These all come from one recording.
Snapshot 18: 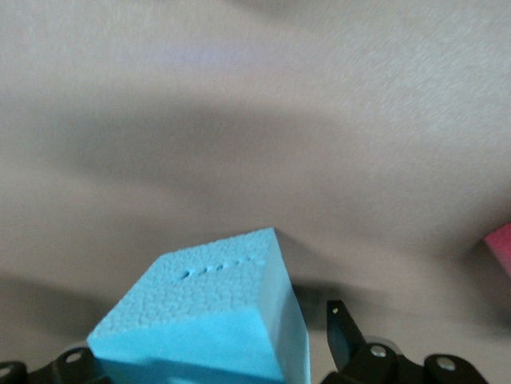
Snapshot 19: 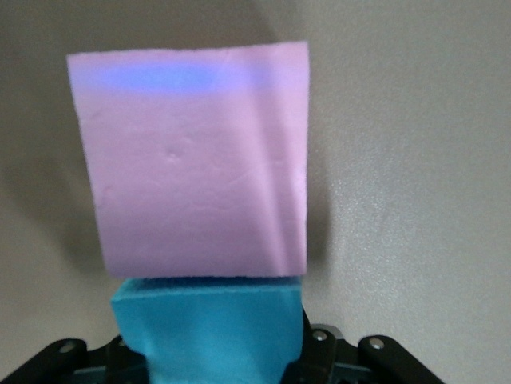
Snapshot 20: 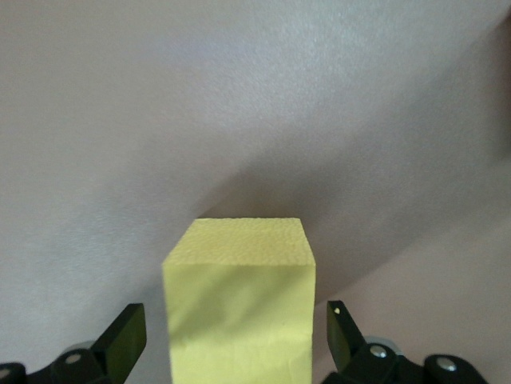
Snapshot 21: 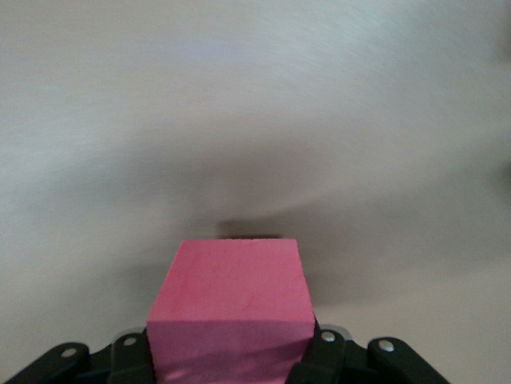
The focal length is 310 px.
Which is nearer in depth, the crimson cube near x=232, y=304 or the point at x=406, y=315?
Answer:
crimson cube near x=232, y=304
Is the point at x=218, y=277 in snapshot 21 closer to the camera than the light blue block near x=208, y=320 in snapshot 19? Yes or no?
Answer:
No.
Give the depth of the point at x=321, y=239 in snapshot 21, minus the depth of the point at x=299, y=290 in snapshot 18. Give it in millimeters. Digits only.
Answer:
32
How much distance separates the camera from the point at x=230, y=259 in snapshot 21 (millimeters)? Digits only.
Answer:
143
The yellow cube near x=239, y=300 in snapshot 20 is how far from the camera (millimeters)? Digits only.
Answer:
112
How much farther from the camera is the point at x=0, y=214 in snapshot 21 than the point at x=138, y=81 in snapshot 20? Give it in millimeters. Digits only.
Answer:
27
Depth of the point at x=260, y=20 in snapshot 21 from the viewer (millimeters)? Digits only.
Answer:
147
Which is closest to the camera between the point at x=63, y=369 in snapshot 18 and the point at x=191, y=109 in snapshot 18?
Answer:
point at x=63, y=369 in snapshot 18
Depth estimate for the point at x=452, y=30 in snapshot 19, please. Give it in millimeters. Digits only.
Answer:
120
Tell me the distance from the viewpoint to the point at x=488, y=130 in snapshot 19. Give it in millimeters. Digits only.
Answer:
130
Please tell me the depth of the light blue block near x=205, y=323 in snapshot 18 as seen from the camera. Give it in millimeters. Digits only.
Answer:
94
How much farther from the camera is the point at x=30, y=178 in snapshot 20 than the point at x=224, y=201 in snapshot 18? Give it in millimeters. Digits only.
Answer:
28
